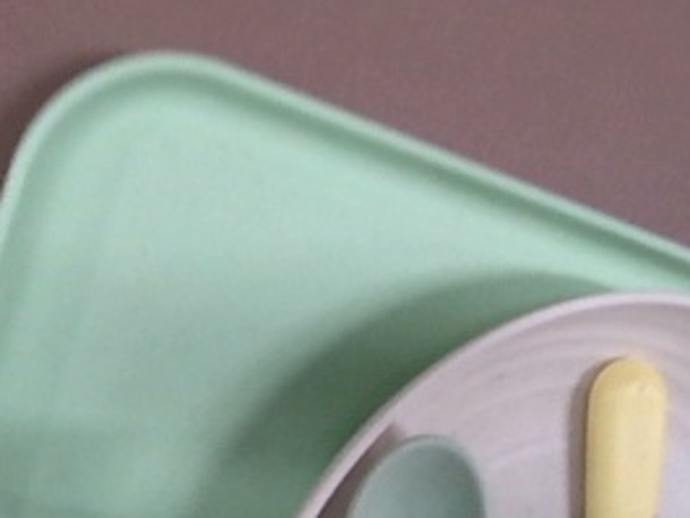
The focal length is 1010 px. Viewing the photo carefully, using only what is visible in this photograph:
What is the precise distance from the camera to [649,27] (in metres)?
0.27

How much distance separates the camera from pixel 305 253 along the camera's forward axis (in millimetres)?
227

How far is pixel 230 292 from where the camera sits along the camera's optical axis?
220mm

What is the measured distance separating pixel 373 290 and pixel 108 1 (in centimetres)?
8.7

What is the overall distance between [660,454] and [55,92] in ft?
0.56

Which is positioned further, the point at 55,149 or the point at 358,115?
the point at 358,115

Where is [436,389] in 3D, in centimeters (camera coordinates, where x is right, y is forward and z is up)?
(2.1, 23.2, -3.0)

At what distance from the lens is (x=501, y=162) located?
0.25 meters

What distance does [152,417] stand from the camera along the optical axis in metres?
0.21

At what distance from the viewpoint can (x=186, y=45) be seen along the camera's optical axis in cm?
21.6

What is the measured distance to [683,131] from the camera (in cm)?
27.7

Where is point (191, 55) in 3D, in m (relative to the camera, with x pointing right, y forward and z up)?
(-0.033, 0.216, 0.044)

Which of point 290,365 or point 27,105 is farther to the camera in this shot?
point 290,365

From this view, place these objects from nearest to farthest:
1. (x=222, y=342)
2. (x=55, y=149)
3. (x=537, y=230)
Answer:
(x=55, y=149) < (x=222, y=342) < (x=537, y=230)

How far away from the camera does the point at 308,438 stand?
23.0 centimetres

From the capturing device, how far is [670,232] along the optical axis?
10.91 inches

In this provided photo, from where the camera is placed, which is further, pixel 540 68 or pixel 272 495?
pixel 540 68

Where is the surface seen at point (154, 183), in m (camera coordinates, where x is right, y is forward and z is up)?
(-0.040, 0.210, 0.016)

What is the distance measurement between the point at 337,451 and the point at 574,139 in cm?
10.0

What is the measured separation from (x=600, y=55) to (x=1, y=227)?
15.7 cm

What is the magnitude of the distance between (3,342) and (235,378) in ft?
0.17

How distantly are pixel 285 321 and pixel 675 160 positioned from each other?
12.1 cm

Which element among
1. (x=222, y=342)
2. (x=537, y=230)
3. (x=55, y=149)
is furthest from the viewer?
(x=537, y=230)
